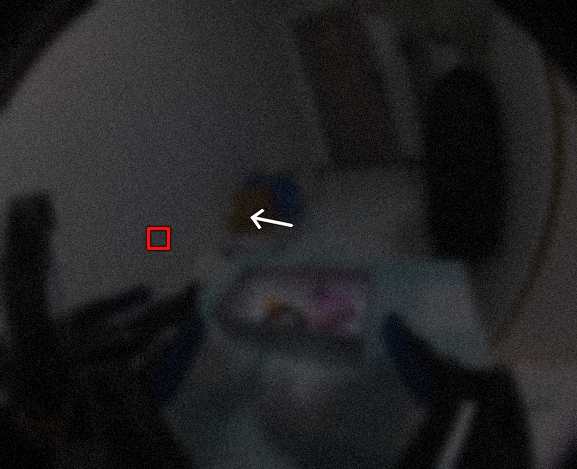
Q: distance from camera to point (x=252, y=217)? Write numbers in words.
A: one thousand one hundred ninety-nine millimetres
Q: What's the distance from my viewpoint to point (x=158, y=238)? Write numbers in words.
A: nine hundred forty-three millimetres
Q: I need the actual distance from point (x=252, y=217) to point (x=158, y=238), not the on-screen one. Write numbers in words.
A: five hundred twenty-three millimetres
